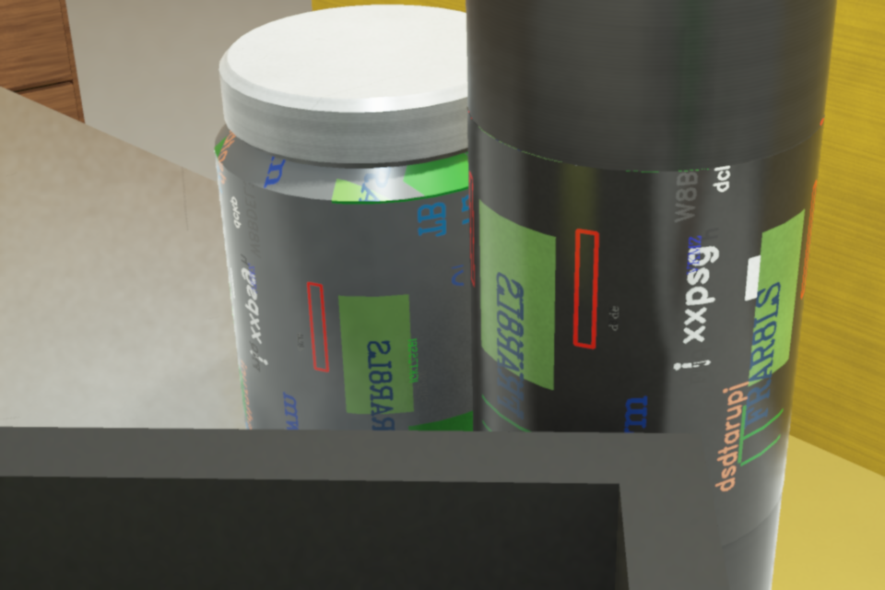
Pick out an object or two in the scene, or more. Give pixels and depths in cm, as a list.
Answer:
- jar [349, 219]: 28.2 cm

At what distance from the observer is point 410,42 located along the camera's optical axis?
0.304 meters

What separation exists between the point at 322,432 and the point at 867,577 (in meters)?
0.142

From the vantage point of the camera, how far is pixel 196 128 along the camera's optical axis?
2.872 metres

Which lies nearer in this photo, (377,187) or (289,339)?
(377,187)

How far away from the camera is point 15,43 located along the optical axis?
164.9 centimetres

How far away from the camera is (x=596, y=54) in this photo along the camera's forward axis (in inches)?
8.05

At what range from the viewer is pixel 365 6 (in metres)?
0.328

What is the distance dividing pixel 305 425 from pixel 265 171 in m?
0.060

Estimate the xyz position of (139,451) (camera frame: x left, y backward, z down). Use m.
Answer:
(0.048, -0.220, 0.025)

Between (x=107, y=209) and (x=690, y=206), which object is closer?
(x=690, y=206)

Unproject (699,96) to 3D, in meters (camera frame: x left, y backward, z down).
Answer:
(-0.038, -0.206, -0.029)

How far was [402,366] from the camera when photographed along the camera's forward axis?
29.9cm

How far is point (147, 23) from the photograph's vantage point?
3507 millimetres

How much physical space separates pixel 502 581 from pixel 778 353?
6.2cm

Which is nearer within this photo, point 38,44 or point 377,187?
point 377,187

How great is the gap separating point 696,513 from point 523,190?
5.8 centimetres

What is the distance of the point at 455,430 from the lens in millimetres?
311
